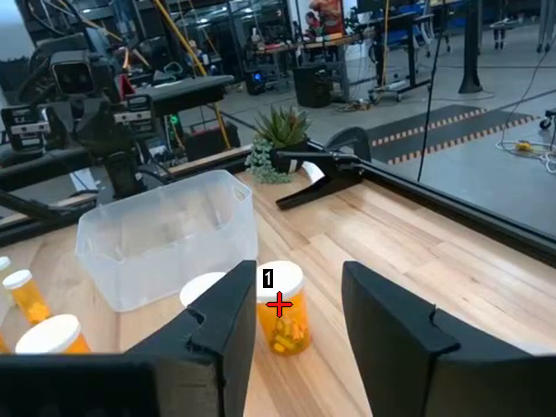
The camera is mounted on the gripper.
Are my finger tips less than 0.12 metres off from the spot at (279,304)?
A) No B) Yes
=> A
